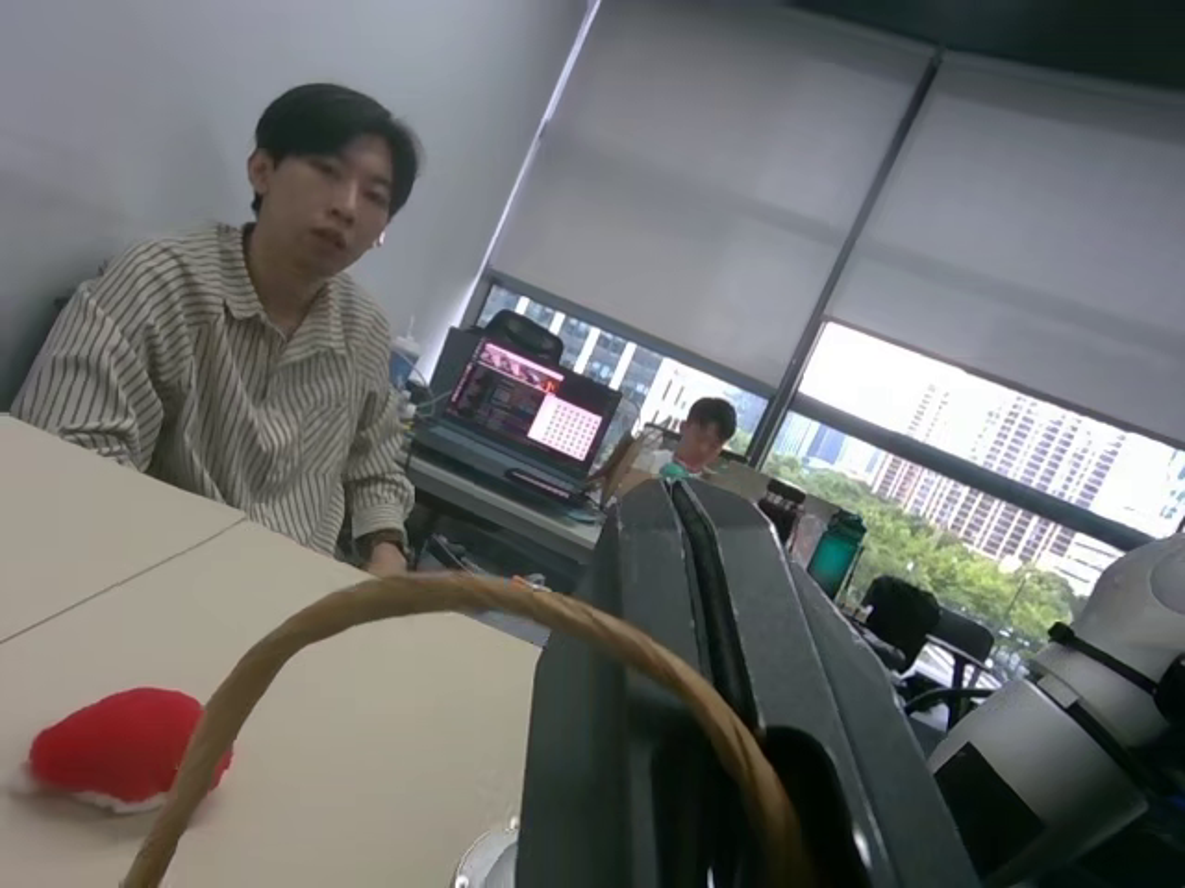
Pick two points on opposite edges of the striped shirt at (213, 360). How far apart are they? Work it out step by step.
True span: about 47.6 cm
Opposite edges: (73, 298), (401, 444)
Span in the image = sqrt((401 - 73)^2 + (444 - 298)^2) = 359 px
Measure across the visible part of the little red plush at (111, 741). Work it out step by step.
True span: about 4.8 cm
Opposite edges: (95, 804), (126, 690)
Span in the image = sqrt((126 - 95)^2 + (804 - 690)^2) = 118 px
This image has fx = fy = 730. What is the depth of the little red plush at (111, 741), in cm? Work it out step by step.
Depth = focal length * true span / span in the image = 730 * 4.8 / 118 = 29.7 cm
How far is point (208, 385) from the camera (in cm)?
88.0
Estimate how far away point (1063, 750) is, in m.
0.280
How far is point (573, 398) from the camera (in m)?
1.513
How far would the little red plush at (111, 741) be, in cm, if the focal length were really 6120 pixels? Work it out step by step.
Depth = focal length * true span / span in the image = 6120 * 4.8 / 118 = 248.9 cm
